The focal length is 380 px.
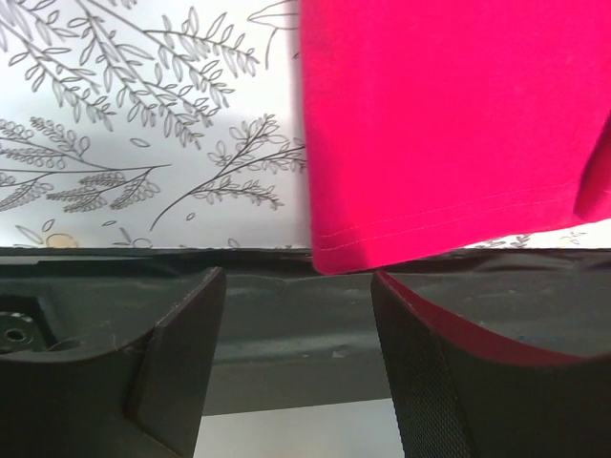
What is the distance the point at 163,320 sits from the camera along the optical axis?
0.300 ft

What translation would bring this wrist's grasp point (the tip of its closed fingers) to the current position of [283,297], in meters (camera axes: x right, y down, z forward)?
(-0.006, 0.014, 0.036)

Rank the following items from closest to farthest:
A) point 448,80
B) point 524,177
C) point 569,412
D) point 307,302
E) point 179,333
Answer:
point 569,412 → point 179,333 → point 448,80 → point 524,177 → point 307,302

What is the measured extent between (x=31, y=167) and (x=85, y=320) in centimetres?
8.2

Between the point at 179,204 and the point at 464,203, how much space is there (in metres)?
0.115

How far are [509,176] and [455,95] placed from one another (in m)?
0.046

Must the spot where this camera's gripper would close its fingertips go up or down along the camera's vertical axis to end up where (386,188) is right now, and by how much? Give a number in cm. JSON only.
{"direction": "up", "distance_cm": 3.5}

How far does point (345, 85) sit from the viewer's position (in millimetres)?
118

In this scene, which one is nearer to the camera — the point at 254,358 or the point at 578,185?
the point at 578,185

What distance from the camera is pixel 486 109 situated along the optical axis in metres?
0.133

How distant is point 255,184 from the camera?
0.466 ft

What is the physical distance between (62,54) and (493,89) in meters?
0.137

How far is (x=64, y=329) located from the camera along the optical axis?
177mm

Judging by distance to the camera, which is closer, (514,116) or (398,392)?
(398,392)

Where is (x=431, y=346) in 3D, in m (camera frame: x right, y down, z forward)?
(0.029, 0.024, 0.080)

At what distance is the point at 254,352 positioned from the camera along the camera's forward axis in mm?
208

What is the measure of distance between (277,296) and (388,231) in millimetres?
65

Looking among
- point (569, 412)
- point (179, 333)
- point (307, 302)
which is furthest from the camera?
point (307, 302)

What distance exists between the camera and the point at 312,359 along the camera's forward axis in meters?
0.222

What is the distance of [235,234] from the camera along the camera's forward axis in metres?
0.155

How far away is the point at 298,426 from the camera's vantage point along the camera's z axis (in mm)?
272

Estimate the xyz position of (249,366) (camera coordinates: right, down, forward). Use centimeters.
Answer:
(-2.8, 7.8, 21.6)

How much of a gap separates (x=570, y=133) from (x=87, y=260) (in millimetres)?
200

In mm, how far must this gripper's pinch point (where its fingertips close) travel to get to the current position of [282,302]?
43

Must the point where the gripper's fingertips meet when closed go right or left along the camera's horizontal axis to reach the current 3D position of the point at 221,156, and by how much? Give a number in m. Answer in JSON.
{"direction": "left", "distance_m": 0.026}

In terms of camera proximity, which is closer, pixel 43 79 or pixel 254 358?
pixel 43 79

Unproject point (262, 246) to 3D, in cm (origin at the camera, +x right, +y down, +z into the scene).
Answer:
(-1.5, 0.6, 16.1)
